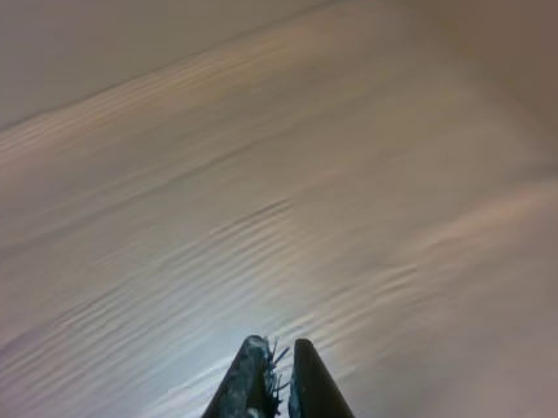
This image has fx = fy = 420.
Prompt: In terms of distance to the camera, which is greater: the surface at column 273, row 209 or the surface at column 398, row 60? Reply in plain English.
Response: the surface at column 398, row 60

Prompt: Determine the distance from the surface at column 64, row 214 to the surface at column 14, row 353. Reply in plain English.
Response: Somewhere around 0.148 m.

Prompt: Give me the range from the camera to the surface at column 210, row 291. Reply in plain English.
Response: It's roughly 0.426 m from the lens.

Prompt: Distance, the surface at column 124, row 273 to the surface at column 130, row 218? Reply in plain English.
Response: Looks like 0.064 m.

